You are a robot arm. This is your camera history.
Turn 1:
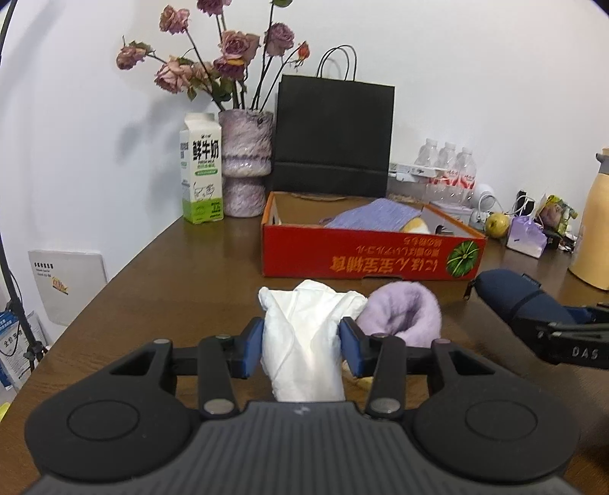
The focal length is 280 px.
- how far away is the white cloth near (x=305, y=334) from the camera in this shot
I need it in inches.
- 5.5 in
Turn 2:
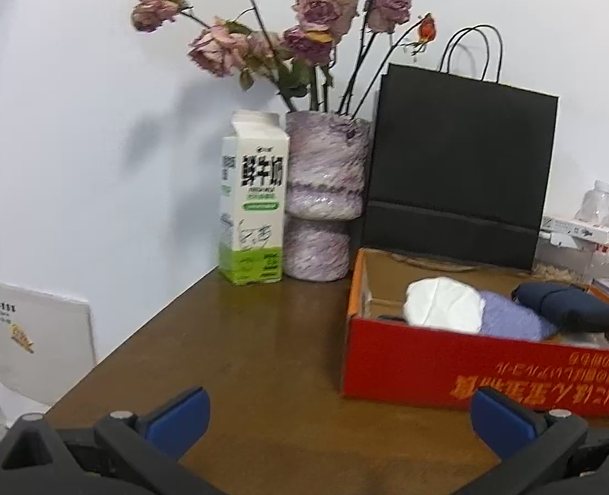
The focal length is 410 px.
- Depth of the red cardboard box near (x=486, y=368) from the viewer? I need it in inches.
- 11.1 in
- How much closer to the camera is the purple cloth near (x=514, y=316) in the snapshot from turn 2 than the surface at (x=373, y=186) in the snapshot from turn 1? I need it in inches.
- 9.6 in
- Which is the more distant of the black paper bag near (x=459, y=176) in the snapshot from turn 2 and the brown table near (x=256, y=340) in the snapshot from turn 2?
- The black paper bag
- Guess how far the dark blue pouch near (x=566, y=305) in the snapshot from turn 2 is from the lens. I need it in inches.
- 12.8 in
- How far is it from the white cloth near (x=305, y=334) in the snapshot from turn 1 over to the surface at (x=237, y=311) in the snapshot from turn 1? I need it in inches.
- 6.8 in
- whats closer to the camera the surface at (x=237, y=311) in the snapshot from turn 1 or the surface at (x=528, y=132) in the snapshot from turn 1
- The surface at (x=237, y=311) in the snapshot from turn 1
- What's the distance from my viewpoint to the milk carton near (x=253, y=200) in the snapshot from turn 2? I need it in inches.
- 21.2 in
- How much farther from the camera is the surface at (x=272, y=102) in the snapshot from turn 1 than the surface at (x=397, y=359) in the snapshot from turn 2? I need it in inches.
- 13.7 in
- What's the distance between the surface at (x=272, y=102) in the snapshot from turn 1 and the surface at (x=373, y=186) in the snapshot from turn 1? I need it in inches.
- 12.9 in
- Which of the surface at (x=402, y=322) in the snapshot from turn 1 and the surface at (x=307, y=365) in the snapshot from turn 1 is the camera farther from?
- The surface at (x=402, y=322) in the snapshot from turn 1
